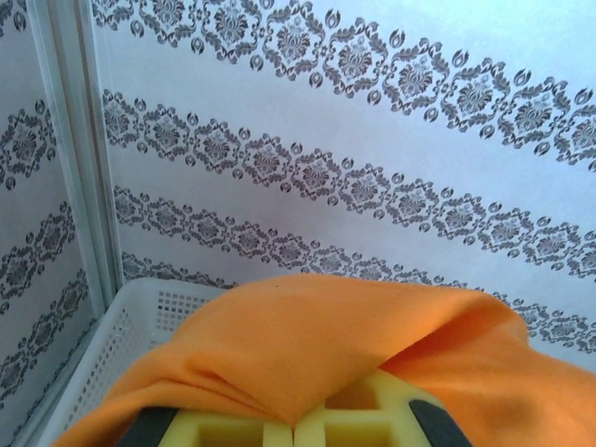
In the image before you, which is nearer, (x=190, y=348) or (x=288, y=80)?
(x=190, y=348)

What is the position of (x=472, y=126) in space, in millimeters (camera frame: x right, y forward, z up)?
(181, 364, 100)

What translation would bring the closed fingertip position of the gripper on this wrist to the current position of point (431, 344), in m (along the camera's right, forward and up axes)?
(0.037, 0.004, 0.003)

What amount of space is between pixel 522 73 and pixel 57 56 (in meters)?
0.44

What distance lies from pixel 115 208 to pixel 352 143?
1.121 feet

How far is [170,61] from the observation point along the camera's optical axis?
368 millimetres

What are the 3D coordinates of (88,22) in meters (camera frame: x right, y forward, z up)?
(-0.197, 0.350, 0.197)

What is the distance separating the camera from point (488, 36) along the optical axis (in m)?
0.31

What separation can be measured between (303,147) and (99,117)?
23.8 cm

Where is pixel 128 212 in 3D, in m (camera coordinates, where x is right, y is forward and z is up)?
(-0.230, 0.517, 0.019)

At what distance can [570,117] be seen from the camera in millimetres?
344

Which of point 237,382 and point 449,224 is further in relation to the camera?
point 449,224

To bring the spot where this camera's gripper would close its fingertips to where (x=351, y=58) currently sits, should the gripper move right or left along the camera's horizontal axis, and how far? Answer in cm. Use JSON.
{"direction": "right", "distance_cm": 5.5}

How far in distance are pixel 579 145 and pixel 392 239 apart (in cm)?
21.7

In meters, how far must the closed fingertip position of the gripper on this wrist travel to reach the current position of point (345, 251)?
0.41

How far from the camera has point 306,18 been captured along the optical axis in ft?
1.06

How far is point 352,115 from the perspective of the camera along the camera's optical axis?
377mm

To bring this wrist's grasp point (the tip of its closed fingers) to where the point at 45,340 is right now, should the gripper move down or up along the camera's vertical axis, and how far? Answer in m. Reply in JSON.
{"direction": "down", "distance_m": 0.122}

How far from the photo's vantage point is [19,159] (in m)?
0.36

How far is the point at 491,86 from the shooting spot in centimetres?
33.7

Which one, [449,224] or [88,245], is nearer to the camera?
[449,224]

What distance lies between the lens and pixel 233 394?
0.221 ft

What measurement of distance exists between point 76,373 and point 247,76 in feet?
1.28

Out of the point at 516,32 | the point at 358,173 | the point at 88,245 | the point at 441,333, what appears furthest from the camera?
the point at 88,245

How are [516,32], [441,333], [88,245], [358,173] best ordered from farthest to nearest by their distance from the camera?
[88,245], [358,173], [516,32], [441,333]

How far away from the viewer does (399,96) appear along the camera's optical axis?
35.6 centimetres

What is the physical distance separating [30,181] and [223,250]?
248mm
